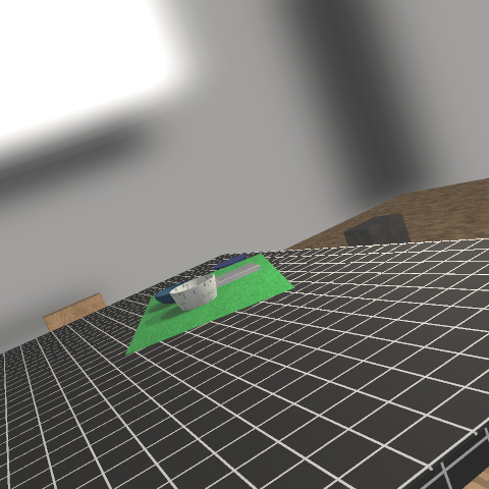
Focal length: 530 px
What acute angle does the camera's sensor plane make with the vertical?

7 degrees

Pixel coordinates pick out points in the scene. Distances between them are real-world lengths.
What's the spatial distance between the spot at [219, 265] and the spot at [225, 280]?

0.298 m

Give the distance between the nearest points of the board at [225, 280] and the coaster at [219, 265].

0.160 m

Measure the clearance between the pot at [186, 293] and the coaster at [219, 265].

0.299 m

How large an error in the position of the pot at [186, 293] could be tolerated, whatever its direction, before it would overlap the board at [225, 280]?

0.041 m

